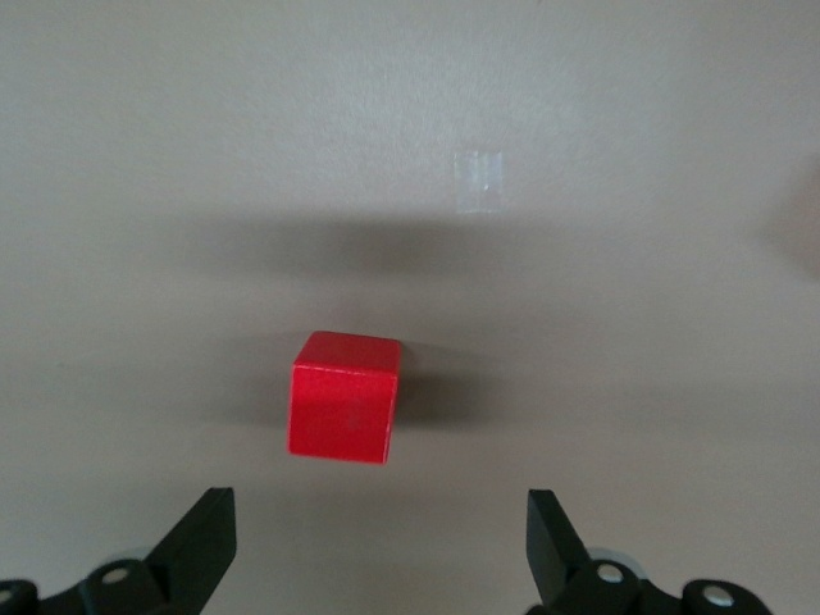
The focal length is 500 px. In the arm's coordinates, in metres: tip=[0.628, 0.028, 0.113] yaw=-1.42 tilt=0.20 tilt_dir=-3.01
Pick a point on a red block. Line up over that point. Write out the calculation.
Red block: pixel (346, 374)
Where the gripper would land: (392, 400)
Gap right in the image ≈ -0.021 m
Gap up in the image ≈ 0.013 m
Image right, in the arm's axes = (cos(yaw), sin(yaw)) = (cos(-1.42), sin(-1.42)) = (0.150, -0.989)
Image up, in the arm's axes = (-sin(yaw), cos(yaw)) = (0.989, 0.150)
Move = gap right · image right + gap up · image up = -0.021 · (0.150, -0.989) + 0.013 · (0.989, 0.150) = (0.010, 0.023) m
Target = tip + move = (0.628, 0.028) + (0.010, 0.023) = (0.638, 0.051) m
Distance to move = √(0.010² + 0.023²) = 0.025 m
Lined up already (within 0.02 m)? 0.025 ≥ 0.02, so no
